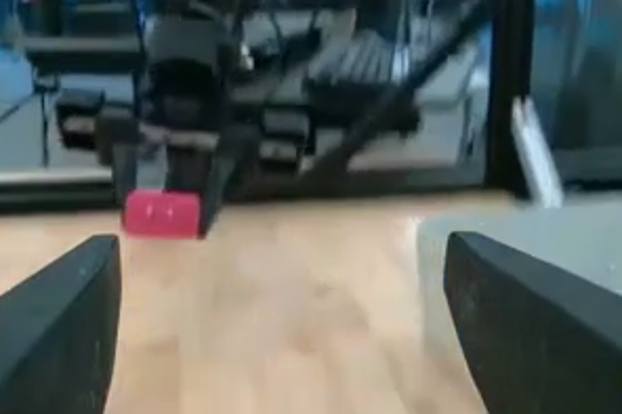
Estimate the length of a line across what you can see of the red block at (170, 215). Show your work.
Actual size ≈ 4.6 cm
Endpoints: (125, 212), (198, 217)
Size in the image = sqrt((198 - 125)^2 + (217 - 212)^2) = 73 px
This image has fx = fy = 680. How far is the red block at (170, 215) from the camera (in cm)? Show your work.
Depth = focal length * actual size / size in the image = 680 * 4.6 / 73 = 42.8 cm
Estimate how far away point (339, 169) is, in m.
0.788
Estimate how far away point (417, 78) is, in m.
0.763
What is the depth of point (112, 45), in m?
1.216
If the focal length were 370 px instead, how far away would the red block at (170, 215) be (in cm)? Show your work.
Depth = focal length * actual size / size in the image = 370 * 4.6 / 73 = 23.3 cm
